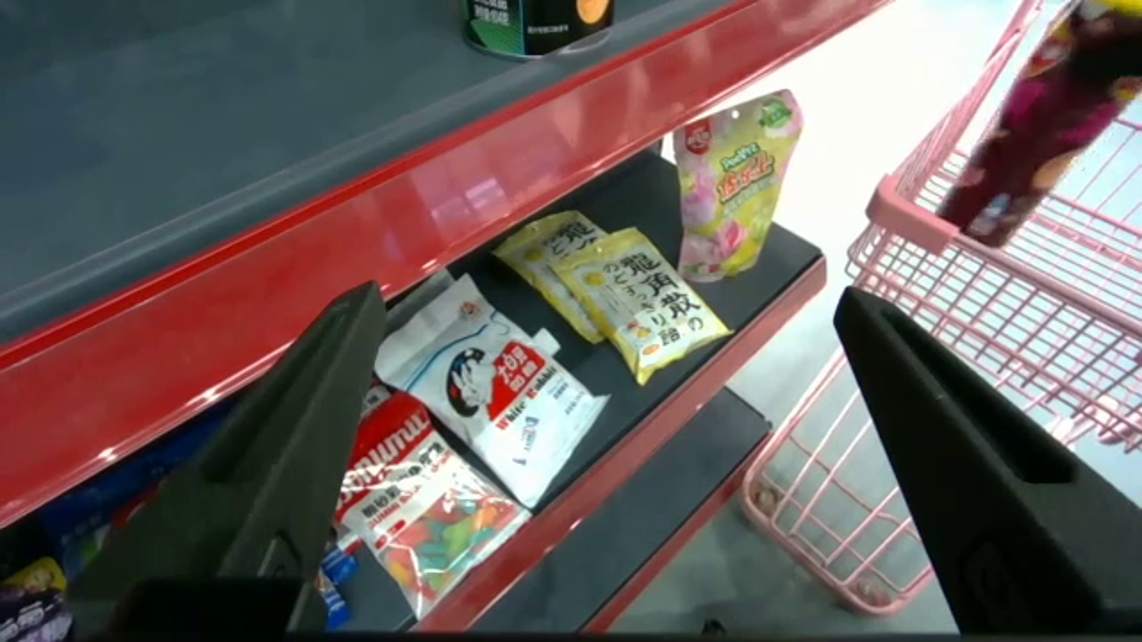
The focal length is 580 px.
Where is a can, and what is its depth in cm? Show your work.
Pixel: (513, 27)
Edge pixels: (464, 29), (604, 29)
Span in pixels = 604 - 464 = 140 px
True span ≈ 5.7 cm
Depth = focal length · true span / span in pixels = 580 · 5.7 / 140 = 23.6 cm
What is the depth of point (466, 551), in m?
0.508
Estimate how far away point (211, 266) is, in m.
0.170
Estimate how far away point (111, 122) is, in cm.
21.1
